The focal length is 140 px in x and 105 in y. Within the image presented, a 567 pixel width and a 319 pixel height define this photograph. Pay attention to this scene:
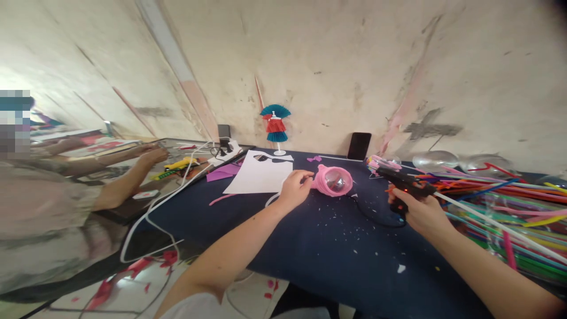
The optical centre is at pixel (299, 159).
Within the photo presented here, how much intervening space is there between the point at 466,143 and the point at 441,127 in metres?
0.120

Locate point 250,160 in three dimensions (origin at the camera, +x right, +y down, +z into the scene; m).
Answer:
(-0.219, 0.005, 0.614)

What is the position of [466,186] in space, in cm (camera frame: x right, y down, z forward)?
(44.1, 9.4, 36.5)

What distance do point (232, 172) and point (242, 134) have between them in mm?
331

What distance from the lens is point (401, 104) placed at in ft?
1.500

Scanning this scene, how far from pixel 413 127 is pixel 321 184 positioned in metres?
0.443

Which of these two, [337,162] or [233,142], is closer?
[337,162]

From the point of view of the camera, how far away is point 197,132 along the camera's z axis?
878mm

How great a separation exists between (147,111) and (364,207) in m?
1.344

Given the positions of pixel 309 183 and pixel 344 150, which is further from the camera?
pixel 344 150

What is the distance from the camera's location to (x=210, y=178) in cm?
53.2

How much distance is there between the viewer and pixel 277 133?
61.0 cm

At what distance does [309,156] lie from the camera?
66.5 cm

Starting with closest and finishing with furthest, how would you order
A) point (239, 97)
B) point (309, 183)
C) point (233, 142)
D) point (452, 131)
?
1. point (309, 183)
2. point (452, 131)
3. point (239, 97)
4. point (233, 142)

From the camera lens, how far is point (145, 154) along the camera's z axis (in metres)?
0.552

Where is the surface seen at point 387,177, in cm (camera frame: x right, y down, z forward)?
(18.7, 5.0, 29.4)

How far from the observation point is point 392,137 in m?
0.544

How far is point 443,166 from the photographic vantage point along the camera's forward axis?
1.516 ft

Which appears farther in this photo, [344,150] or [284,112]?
[344,150]

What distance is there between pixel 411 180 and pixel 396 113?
36.9cm

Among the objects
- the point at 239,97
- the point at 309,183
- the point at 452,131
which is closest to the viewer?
the point at 309,183

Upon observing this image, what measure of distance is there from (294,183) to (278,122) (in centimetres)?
38.6

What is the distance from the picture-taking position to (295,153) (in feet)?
2.290
